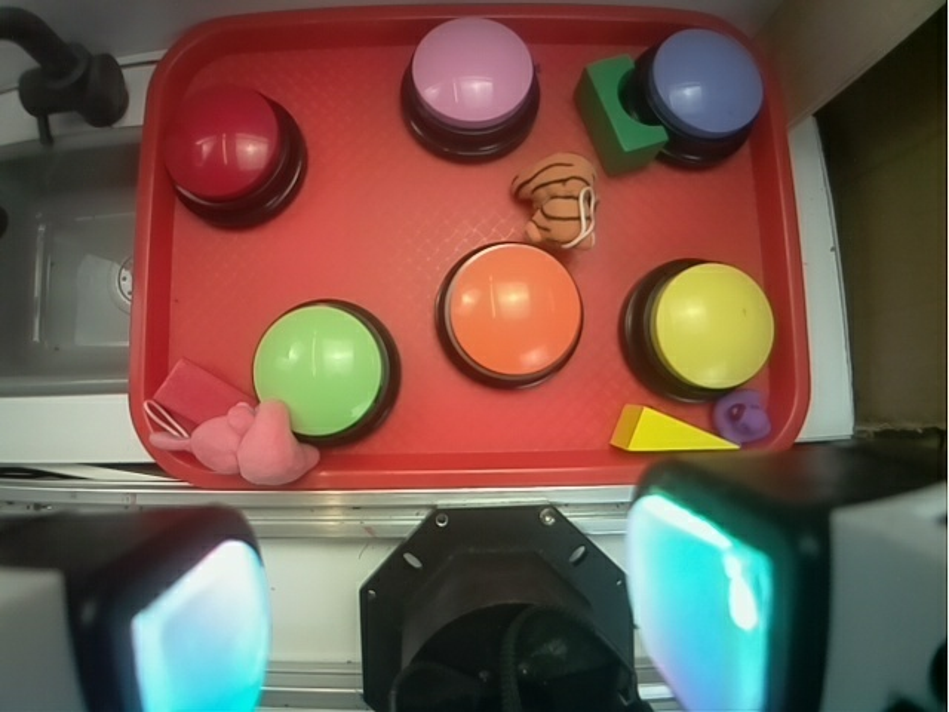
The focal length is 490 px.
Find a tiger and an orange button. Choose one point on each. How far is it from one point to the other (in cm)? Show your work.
Tiger: pixel (555, 200), depth ≈ 27.0 cm
Orange button: pixel (512, 310), depth ≈ 26.4 cm
Difference across the image ≈ 6.7 cm
Depth difference = 27.0 - 26.4 = 0.6 cm
Distance = √(difference across the image² + depth difference²) = √(6.7² + 0.6²) = 6.7 cm
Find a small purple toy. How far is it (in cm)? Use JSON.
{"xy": [742, 414], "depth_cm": 28.7}
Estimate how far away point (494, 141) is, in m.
0.29
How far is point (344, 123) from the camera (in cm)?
30.8
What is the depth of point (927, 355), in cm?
26.0
